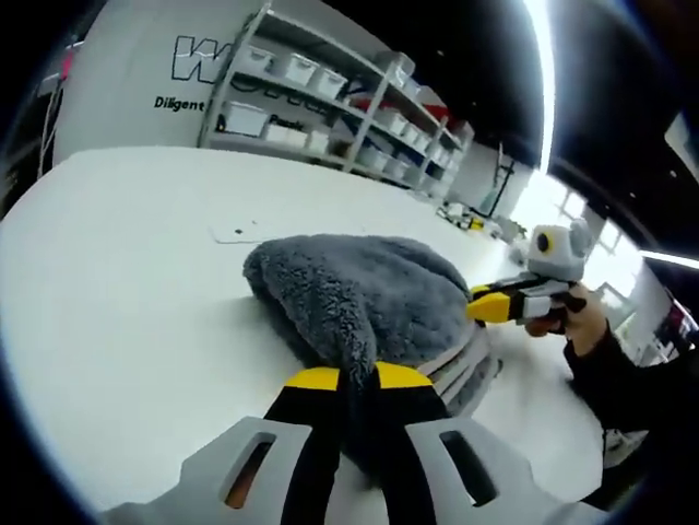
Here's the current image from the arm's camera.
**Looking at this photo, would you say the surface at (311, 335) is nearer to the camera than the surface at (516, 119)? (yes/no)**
Yes

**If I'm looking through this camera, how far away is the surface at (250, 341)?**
0.145 metres

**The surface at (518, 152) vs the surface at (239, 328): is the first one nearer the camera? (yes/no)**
No

